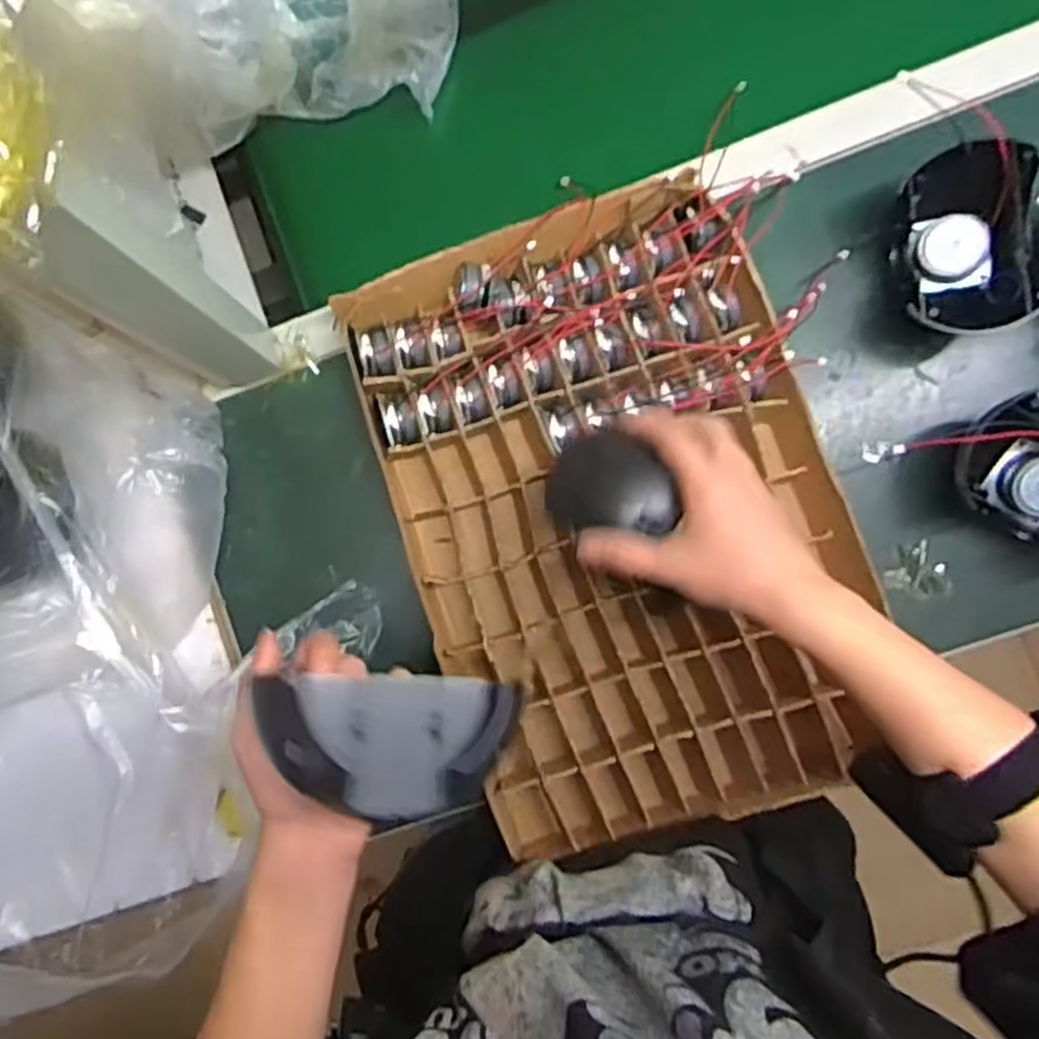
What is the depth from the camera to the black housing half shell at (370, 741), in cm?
38.1
